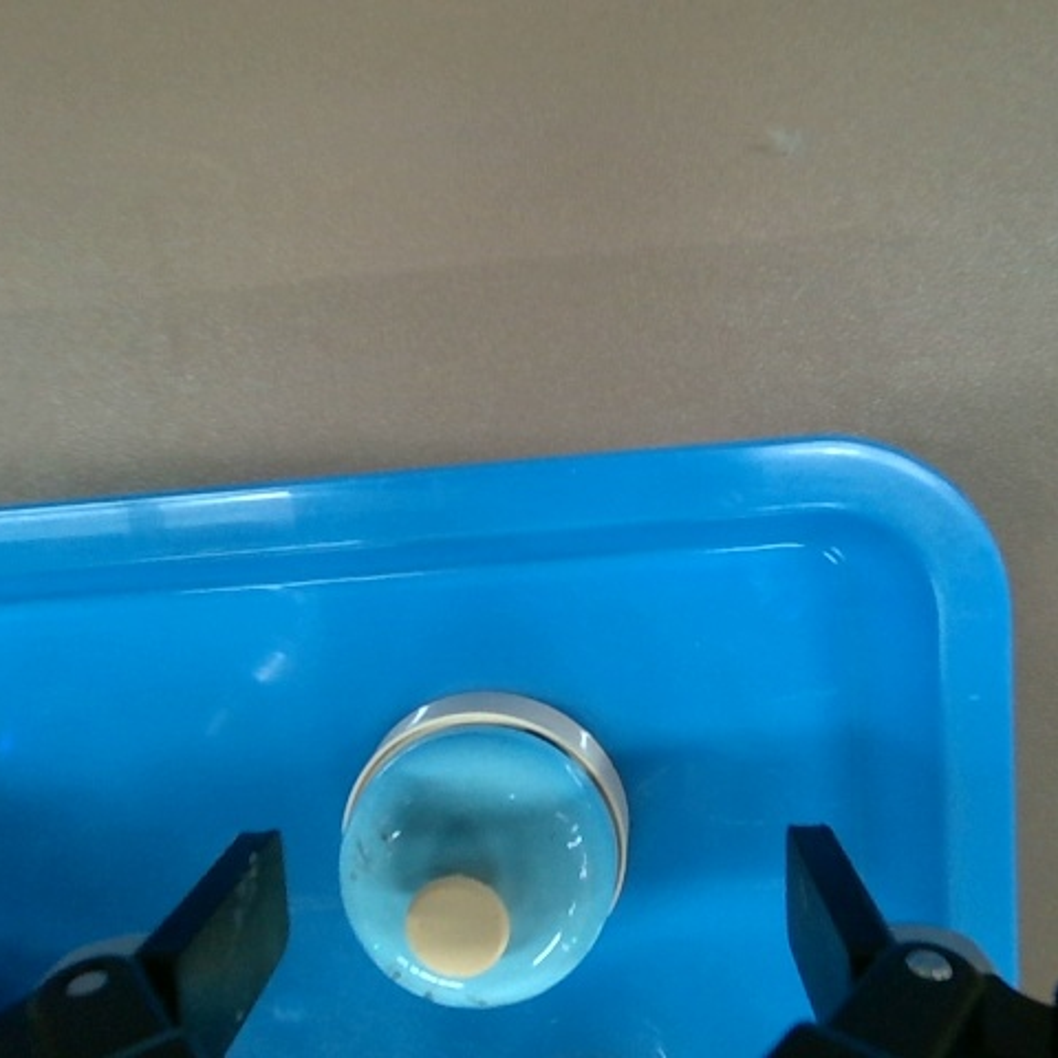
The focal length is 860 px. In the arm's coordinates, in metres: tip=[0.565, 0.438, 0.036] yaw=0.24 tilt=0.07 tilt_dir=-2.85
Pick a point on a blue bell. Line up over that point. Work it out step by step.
Blue bell: at (481, 847)
Where the gripper would land: (537, 837)
Offset right in the picture ~ -0.011 m
Offset up in the picture ~ -0.002 m
Picture right, in the arm's axes = (cos(yaw), sin(yaw)) = (cos(0.24), sin(0.24)) = (0.971, 0.238)
Picture up, in the arm's axes = (-sin(yaw), cos(yaw)) = (-0.238, 0.971)
Move = offset right * picture right + offset up * picture up = -0.011 * (0.971, 0.238) + (-0.002) * (-0.238, 0.971) = (-0.010, -0.005) m
Target = tip + move = (0.565, 0.438) + (-0.010, -0.005) = (0.555, 0.433) m
Distance to move = sqrt((-0.010)**2 + (-0.005)**2) = 0.011 m
Already lined up (within 0.02 m)? 0.011 < 0.02, so yes
